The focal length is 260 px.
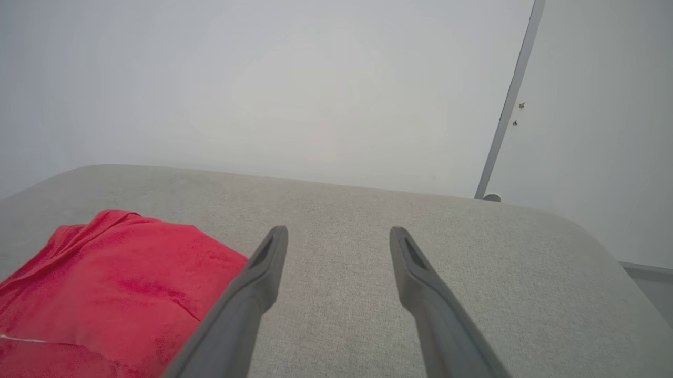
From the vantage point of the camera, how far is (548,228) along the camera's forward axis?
0.38 metres

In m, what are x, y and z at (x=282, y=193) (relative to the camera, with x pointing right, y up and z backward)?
(-0.090, -0.009, -0.439)

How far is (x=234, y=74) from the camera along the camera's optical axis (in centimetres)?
60.0

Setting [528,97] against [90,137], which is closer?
[528,97]

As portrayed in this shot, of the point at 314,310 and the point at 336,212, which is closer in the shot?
the point at 314,310

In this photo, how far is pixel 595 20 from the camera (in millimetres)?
459

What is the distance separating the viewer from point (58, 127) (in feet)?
2.59

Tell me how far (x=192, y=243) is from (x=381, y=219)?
240 millimetres

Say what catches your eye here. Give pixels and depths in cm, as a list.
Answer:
- garment (105, 278): 22.0 cm

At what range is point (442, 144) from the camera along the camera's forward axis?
1.893 ft

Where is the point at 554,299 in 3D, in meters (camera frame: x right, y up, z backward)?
(0.232, -0.118, -0.267)

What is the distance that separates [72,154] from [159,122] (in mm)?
423

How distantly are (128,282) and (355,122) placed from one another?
49.6cm

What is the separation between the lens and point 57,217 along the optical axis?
400 millimetres

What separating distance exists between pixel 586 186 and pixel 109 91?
1.27 metres

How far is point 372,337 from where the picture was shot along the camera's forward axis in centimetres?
23.1

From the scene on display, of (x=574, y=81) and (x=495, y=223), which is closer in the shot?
(x=495, y=223)

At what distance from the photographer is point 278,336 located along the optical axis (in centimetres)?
23.3
